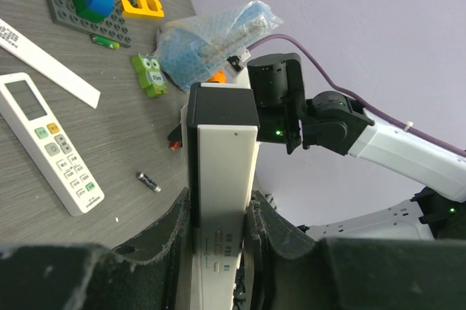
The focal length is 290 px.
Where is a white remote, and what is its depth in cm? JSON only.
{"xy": [12, 90], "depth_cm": 26.0}
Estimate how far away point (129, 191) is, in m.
0.376
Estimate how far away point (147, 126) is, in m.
0.450
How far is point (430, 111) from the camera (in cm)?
68.5
